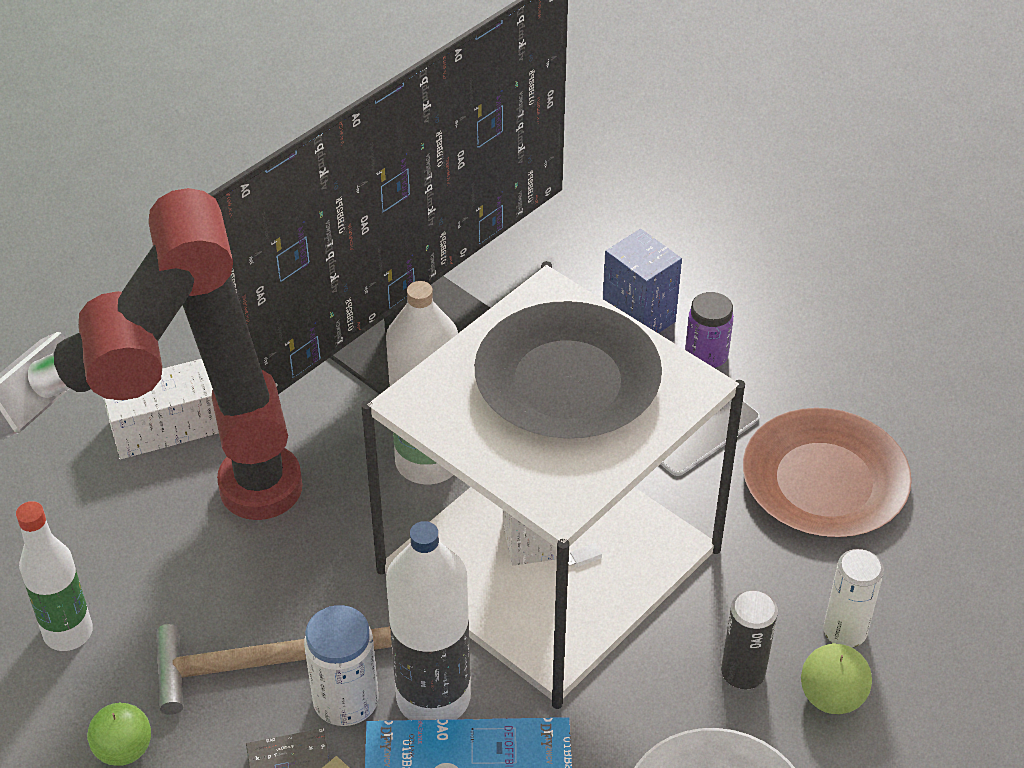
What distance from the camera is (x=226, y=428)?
2.131 metres

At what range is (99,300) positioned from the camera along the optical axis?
6.290ft

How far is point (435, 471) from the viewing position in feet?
7.457

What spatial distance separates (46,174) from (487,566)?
40.20 inches

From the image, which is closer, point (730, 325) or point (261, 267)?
point (261, 267)

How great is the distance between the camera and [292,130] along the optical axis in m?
2.776

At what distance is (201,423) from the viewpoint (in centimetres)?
232.3

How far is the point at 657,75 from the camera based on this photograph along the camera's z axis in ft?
9.425

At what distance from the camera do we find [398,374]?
215.1 cm

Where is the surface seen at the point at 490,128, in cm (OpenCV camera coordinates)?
(-2.9, -33.9, 233.3)

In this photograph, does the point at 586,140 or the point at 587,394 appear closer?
the point at 587,394

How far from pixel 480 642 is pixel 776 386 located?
0.583 metres

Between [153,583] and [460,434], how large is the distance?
0.497m

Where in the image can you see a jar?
(710, 328)

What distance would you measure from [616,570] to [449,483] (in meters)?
0.260

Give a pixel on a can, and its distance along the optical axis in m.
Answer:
(749, 639), 1.999 m

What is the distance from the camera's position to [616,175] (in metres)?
2.705

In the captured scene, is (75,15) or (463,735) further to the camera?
(75,15)

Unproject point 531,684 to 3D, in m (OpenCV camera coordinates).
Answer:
(0.023, 0.356, 2.084)
